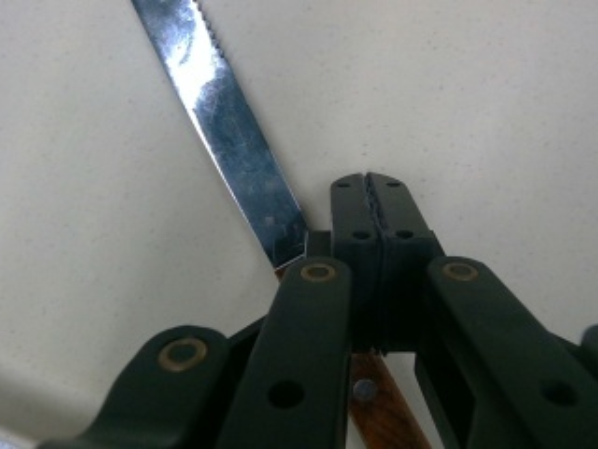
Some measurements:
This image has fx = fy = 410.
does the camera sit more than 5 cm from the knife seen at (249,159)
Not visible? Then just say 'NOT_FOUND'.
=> yes
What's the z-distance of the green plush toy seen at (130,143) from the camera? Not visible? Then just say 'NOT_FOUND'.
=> NOT_FOUND
